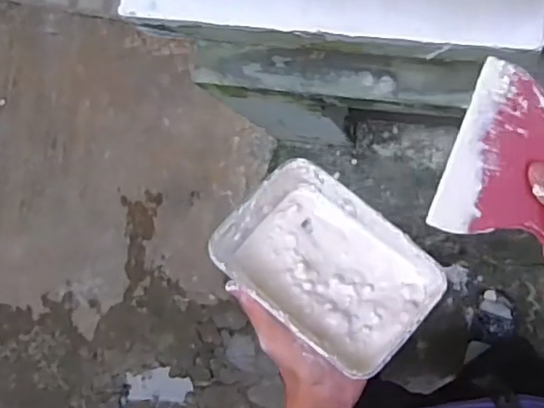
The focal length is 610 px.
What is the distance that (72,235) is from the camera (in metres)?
1.739

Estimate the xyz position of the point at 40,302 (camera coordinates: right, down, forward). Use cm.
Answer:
(-59.1, 26.2, 174.7)

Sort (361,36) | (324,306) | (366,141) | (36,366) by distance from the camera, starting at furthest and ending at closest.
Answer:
(36,366) → (366,141) → (361,36) → (324,306)

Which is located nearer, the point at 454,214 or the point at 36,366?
the point at 454,214

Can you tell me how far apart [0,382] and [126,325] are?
352mm

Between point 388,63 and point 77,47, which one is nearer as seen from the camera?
point 388,63

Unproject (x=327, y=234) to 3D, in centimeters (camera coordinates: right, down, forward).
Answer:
(5.0, 2.6, 52.6)

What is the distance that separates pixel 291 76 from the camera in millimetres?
1043

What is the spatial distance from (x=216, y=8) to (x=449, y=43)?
29.7cm

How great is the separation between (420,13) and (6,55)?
1457 mm

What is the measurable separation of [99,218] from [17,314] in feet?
1.091

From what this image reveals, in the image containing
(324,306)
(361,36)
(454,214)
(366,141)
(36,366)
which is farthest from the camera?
(36,366)

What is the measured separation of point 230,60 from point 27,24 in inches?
38.44

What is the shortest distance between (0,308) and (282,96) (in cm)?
110.6

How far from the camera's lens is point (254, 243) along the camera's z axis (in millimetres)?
528

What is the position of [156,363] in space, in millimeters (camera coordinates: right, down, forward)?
(-286, 415, 1657)

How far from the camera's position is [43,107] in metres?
1.832

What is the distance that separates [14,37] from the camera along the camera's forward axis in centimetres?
185.0

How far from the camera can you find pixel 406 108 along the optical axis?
1020 millimetres

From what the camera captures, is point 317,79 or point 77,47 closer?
point 317,79

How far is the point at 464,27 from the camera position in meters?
0.702

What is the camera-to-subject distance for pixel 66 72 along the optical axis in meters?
1.797

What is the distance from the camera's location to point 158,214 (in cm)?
168.4
